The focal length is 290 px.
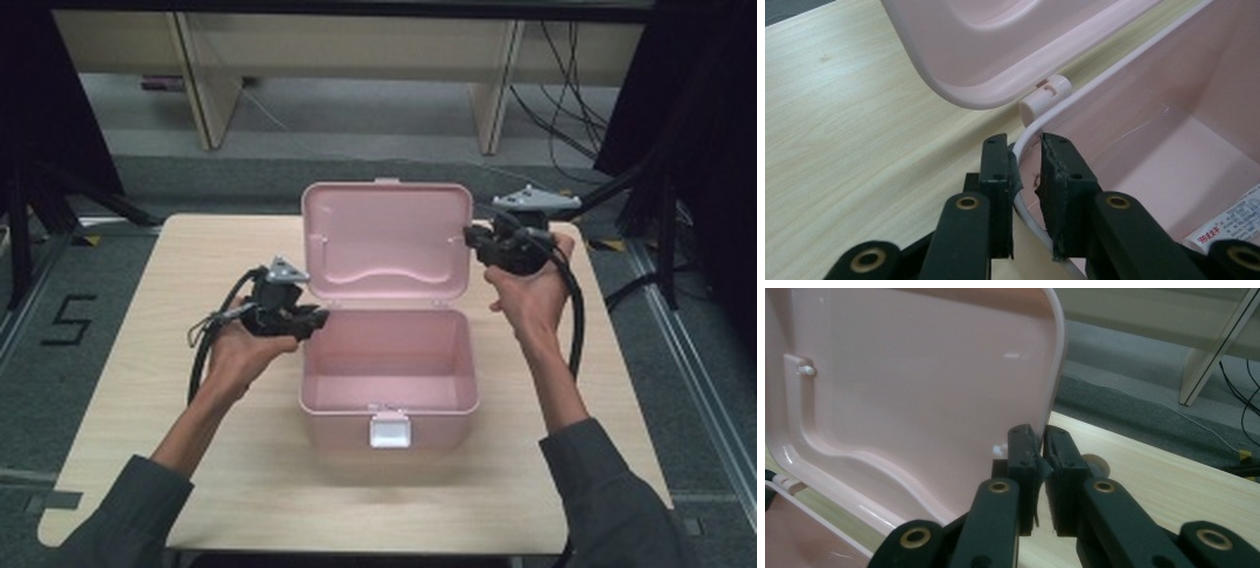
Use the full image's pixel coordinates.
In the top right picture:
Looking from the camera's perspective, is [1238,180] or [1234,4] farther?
[1238,180]

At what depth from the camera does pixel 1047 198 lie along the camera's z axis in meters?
0.090

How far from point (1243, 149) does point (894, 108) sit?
298mm

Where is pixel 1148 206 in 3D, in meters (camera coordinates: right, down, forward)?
(0.101, 0.050, 0.215)

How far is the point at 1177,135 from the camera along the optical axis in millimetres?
247

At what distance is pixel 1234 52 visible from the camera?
0.686ft

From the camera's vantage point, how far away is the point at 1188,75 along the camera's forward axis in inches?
9.13

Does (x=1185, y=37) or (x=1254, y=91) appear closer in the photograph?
(x=1185, y=37)

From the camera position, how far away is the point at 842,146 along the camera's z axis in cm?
22.9

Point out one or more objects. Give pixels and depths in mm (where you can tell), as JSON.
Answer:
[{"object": "thin wall", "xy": [1198, 65], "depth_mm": 222}, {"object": "white label", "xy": [1243, 218], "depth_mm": 203}, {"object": "hinge", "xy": [1046, 94]}]

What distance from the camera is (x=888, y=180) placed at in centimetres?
21.8

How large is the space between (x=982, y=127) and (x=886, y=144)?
0.267 feet

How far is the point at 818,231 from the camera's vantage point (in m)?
0.196

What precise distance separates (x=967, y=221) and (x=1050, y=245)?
0.096 feet

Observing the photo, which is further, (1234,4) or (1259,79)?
(1259,79)

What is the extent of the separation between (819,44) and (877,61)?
69 mm

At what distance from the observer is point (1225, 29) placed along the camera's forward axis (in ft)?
0.640

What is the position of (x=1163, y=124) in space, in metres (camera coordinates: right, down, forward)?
(0.130, -0.014, 0.251)
